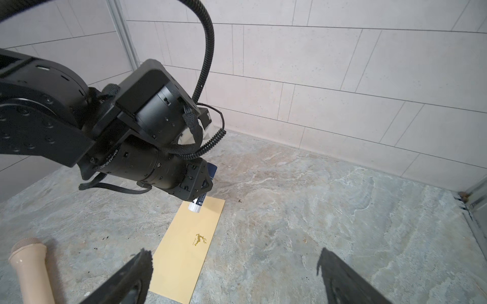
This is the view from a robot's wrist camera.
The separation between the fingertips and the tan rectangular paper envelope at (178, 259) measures 321 millimeters.
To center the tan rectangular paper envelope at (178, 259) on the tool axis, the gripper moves 115 millimeters to the left and 242 millimeters down.
